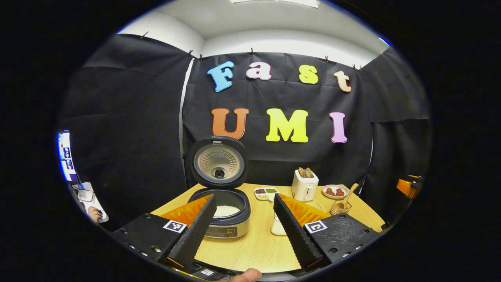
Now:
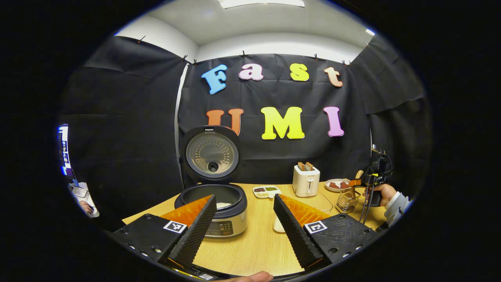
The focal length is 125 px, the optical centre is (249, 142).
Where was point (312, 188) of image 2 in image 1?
[310, 194]
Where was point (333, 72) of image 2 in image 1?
[342, 76]
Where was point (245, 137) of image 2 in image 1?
[250, 137]
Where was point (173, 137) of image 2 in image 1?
[178, 133]
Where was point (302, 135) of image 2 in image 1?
[305, 139]
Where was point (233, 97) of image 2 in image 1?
[239, 96]
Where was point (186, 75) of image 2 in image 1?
[191, 70]
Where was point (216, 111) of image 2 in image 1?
[221, 110]
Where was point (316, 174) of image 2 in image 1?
[315, 182]
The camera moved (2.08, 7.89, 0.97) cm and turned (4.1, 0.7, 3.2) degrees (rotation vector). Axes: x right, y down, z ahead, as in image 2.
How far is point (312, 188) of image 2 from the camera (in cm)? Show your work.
Same point in image 1: (310, 194)
Lens distortion: too large to triangulate
Depth by eye ≈ 56.7 cm
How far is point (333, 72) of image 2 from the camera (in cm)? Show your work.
Same point in image 1: (342, 76)
Lens distortion: too large to triangulate
Depth by eye ≈ 88.5 cm
